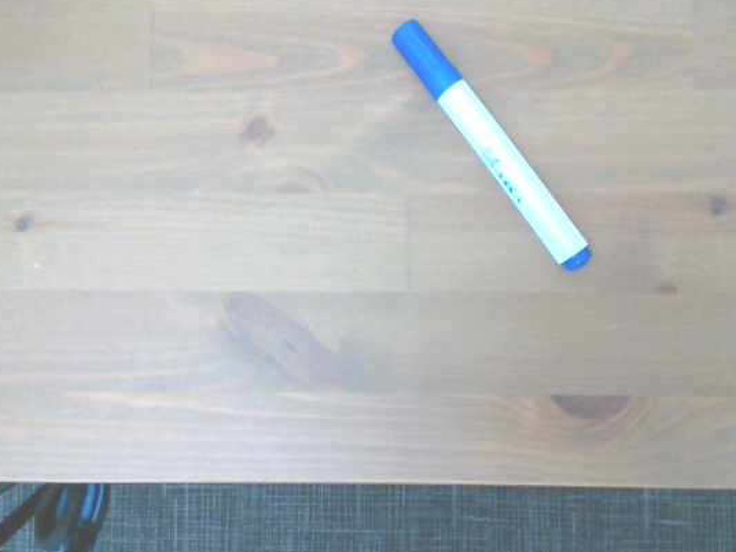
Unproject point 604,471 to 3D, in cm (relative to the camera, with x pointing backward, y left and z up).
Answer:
(-37.3, -10.6, -8.8)

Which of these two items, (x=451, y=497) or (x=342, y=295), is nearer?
(x=342, y=295)

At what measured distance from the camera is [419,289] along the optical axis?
1.241 ft

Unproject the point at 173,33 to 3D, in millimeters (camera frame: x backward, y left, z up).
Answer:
(-386, 89, 111)

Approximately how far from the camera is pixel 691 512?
3.556ft

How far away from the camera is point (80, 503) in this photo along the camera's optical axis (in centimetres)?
57.7

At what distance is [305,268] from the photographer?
38.0 centimetres

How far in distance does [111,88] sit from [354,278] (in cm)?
14.2

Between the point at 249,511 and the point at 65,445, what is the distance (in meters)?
0.758

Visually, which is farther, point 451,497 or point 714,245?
point 451,497

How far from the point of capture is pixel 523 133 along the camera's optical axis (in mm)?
379

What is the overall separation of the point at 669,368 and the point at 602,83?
0.434 ft

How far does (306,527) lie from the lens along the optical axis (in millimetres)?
1101

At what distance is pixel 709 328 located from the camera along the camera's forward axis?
0.373 m

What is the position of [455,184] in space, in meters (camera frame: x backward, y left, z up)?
(-0.379, -0.040, 0.042)

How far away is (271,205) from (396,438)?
12.1 cm

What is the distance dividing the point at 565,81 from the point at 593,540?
2.805 ft

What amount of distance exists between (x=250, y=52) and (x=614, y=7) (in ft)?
0.547

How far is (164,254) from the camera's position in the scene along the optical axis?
0.383m

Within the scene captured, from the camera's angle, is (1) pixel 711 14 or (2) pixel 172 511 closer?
(1) pixel 711 14

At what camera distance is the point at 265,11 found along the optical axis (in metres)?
0.385
